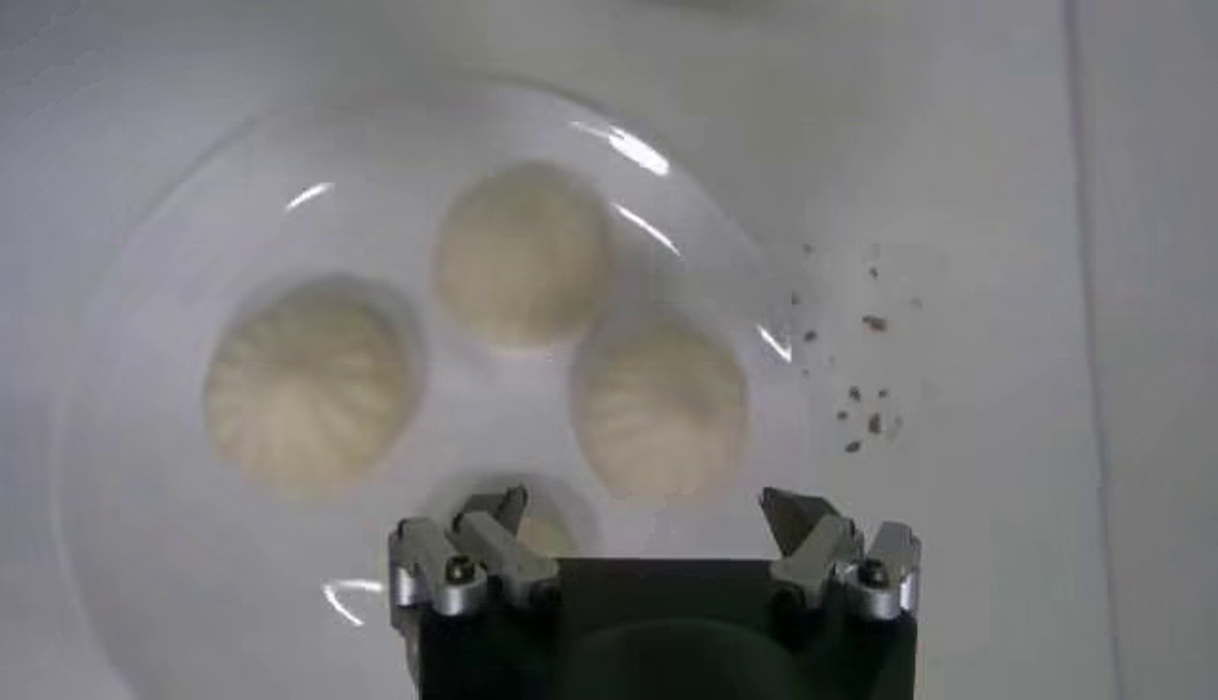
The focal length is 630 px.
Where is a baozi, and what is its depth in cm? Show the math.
Pixel: (659, 404)
Edges: (589, 459), (739, 369)
Size in the image = sqrt((739 - 589)^2 + (459 - 369)^2) = 175 px
Actual size ≈ 8.8 cm
Depth = focal length * actual size / size in the image = 630 * 8.8 / 175 = 31.7 cm
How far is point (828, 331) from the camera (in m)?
0.346
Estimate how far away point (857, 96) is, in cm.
36.9
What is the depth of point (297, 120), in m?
0.275
